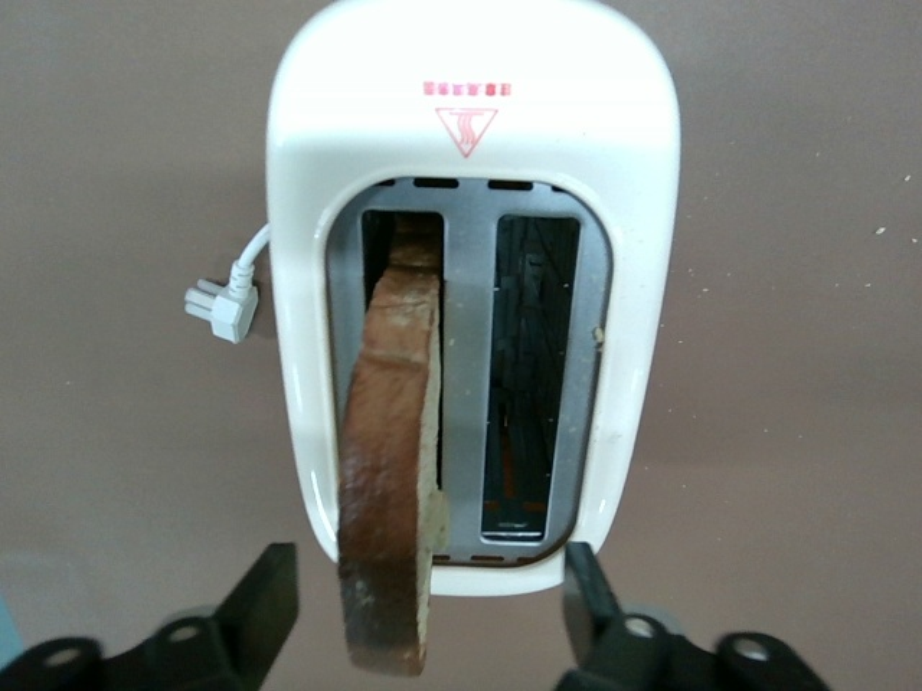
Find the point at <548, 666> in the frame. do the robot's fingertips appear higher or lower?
The robot's fingertips are higher in the frame.

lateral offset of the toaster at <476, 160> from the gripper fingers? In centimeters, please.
Maybe 1.3 centimeters to the right.

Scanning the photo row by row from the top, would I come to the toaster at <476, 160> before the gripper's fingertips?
Yes.

